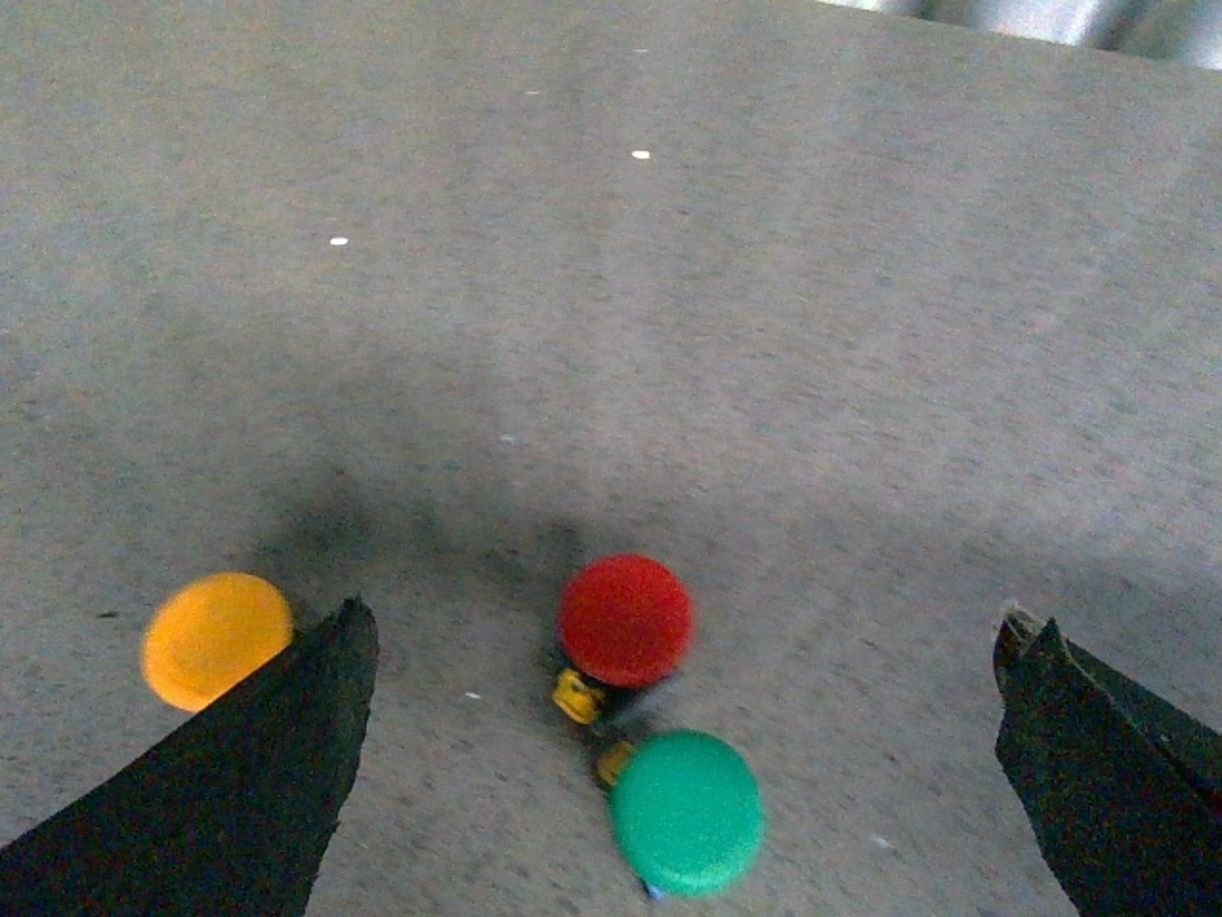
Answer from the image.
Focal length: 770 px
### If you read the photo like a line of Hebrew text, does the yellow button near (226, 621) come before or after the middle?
After.

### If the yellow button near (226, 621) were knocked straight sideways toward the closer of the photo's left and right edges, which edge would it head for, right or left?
Left.

